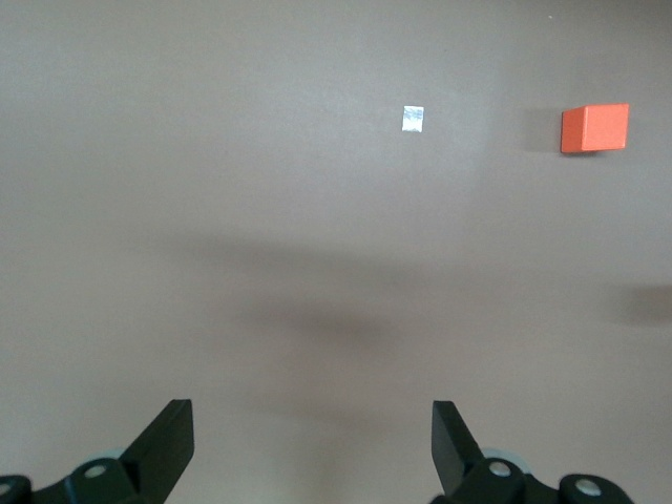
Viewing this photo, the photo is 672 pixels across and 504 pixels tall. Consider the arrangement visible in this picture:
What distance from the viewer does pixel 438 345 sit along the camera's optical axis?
21.94 inches

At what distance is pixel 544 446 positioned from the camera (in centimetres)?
58.7

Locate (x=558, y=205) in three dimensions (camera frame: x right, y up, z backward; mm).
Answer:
(280, 66, -518)

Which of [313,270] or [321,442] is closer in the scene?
[313,270]

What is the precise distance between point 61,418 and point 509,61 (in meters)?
0.774

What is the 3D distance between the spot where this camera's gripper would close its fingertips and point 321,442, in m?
0.473

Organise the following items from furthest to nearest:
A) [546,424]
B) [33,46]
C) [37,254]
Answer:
[546,424] → [37,254] → [33,46]

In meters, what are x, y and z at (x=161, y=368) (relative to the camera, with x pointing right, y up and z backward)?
(-0.250, -0.156, -0.568)

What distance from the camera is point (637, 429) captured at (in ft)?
1.904

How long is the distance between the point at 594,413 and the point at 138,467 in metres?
0.647

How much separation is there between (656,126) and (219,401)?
26.61 inches

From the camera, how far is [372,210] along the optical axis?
0.522 meters

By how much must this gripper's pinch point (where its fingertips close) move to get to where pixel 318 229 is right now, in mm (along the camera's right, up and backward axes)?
(-16, 97, -363)

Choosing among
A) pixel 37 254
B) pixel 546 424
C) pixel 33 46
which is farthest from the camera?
pixel 546 424

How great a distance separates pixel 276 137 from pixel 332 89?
8.9 centimetres

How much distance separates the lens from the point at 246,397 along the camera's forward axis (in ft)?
1.887

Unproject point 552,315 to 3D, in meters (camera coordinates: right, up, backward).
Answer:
(0.289, -0.080, -0.547)

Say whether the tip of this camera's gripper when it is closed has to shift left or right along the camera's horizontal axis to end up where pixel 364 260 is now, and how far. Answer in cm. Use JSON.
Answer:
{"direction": "right", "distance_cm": 4.4}

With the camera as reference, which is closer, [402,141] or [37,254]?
[402,141]

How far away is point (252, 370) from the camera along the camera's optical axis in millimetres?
567

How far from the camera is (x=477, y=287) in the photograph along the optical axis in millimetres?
540

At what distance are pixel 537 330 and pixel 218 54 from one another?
1.779 feet

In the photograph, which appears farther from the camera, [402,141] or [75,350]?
[75,350]

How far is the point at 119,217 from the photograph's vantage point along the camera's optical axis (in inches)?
20.72

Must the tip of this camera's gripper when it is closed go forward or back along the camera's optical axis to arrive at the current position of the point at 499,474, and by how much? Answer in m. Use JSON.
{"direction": "back", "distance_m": 0.063}

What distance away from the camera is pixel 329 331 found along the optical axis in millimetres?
554

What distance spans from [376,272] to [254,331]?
18.4 centimetres
